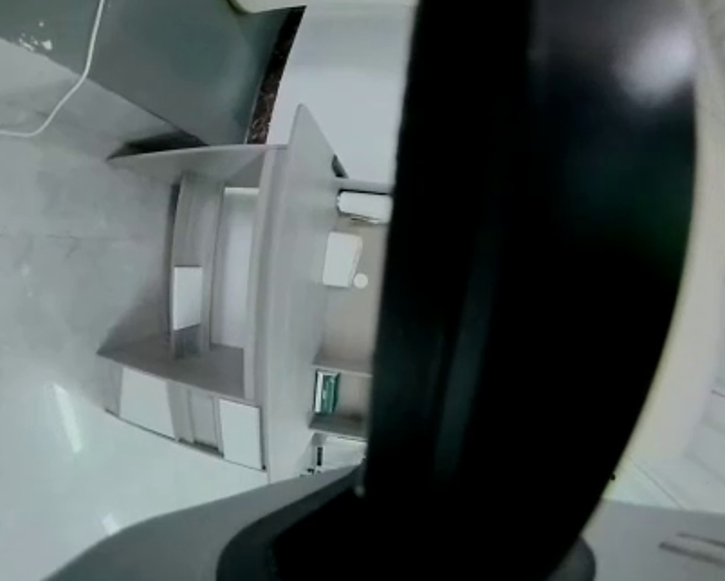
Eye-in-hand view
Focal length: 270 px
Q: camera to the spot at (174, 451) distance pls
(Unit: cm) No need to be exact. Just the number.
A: 72
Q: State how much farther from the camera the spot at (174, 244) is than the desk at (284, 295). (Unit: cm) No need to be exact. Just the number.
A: 16
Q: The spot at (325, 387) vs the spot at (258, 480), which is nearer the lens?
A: spot at (258, 480)
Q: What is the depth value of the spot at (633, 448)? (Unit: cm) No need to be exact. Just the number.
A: 86
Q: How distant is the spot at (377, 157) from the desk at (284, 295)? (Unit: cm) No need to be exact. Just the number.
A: 65
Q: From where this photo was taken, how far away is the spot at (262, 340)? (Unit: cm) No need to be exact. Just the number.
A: 61
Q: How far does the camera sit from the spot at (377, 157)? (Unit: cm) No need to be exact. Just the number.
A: 98
